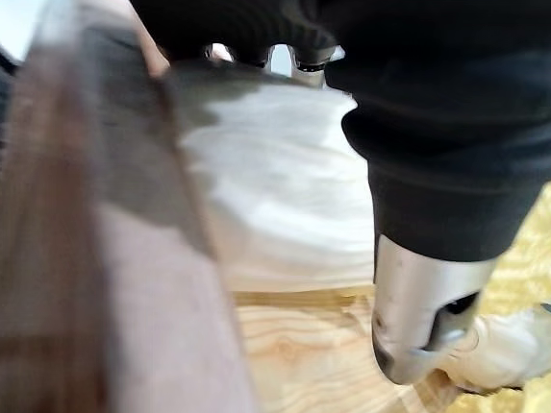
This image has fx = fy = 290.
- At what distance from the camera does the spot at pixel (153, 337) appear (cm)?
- 6.5 centimetres
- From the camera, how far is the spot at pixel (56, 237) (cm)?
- 8.0 centimetres
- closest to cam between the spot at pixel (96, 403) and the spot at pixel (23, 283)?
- the spot at pixel (96, 403)
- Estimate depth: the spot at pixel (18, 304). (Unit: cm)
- 7.8 centimetres
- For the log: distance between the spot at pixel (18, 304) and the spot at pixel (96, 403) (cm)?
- 3.9 centimetres
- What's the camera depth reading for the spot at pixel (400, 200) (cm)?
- 6.4 centimetres
